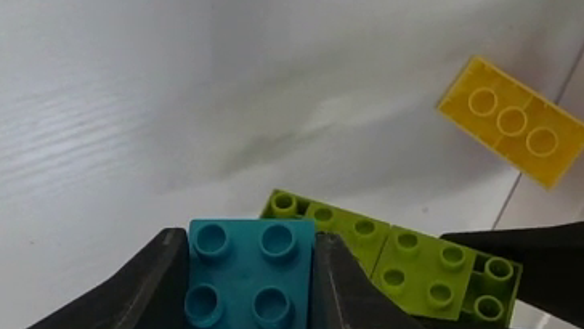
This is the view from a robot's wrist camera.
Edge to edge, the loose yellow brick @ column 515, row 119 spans 3.1 cm.
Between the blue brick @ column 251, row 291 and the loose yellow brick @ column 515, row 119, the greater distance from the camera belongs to the loose yellow brick.
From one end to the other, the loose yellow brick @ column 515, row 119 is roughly 6.5 cm.
